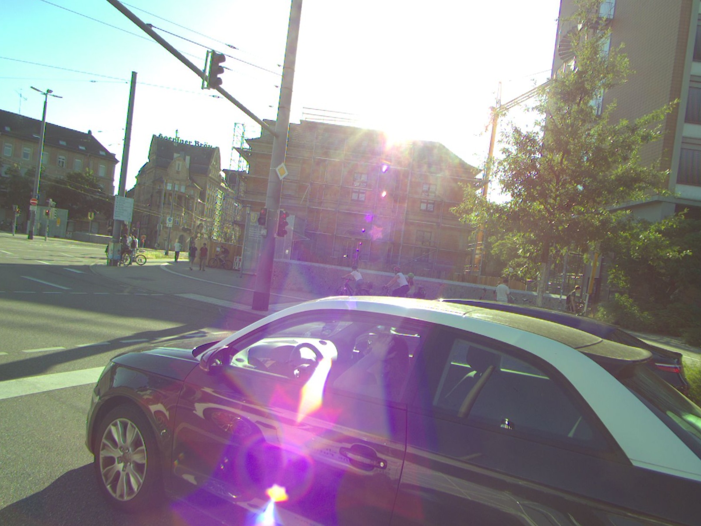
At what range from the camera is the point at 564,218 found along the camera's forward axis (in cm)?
1027

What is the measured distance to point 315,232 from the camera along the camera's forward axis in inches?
1433

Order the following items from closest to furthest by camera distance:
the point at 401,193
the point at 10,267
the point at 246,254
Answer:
the point at 10,267, the point at 246,254, the point at 401,193

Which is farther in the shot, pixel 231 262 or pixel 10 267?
pixel 231 262

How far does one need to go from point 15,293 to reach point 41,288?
174 cm

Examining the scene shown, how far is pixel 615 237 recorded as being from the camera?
863 cm

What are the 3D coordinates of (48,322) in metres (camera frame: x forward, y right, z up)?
(7.52, -5.28, -1.01)

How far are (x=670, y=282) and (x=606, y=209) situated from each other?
63.2ft

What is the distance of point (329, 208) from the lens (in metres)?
36.5

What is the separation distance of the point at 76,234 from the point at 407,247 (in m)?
55.5

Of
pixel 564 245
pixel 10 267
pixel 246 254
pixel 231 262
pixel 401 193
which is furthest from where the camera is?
pixel 401 193

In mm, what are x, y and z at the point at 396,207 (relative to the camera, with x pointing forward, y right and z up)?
(38326, 4075, 4739)

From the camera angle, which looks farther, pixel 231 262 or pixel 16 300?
pixel 231 262

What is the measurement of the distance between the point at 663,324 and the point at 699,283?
3428 mm

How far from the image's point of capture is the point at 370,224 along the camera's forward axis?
37411 millimetres

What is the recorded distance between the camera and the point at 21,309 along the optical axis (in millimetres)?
8511

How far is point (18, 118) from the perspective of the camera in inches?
3058

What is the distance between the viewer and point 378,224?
3754 centimetres

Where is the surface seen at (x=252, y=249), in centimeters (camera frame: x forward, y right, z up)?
(2945, -668, 90)

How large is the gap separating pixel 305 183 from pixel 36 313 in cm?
2987

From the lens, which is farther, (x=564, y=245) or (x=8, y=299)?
(x=8, y=299)

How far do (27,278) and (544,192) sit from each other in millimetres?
15504

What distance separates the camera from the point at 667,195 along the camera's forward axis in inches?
315
